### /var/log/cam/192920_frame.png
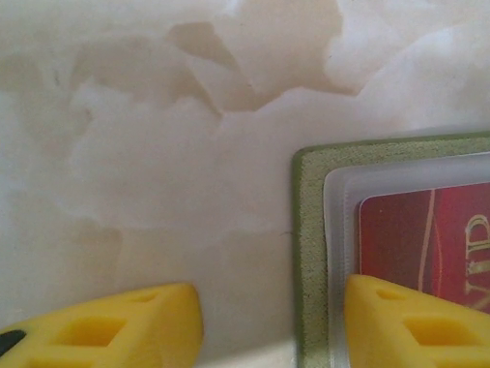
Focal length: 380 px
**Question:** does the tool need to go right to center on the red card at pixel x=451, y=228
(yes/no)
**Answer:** yes

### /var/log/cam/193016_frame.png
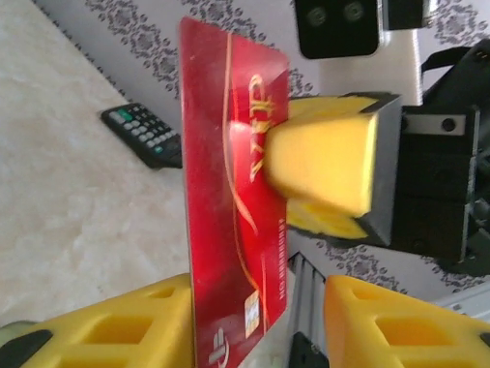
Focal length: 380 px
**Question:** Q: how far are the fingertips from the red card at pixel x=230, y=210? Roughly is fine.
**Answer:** 2 centimeters

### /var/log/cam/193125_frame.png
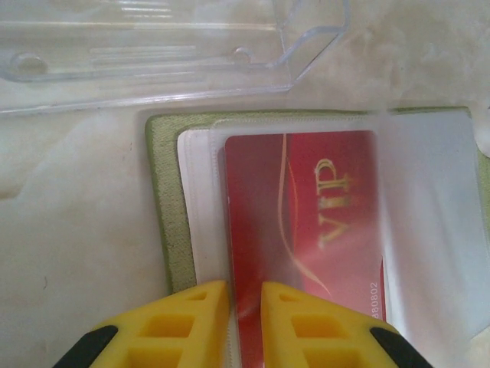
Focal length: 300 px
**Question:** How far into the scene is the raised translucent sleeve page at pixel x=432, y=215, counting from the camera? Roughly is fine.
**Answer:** 13 centimeters

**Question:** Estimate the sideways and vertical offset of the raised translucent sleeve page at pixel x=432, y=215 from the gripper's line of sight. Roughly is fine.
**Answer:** right 8 centimeters; up 0 centimeters

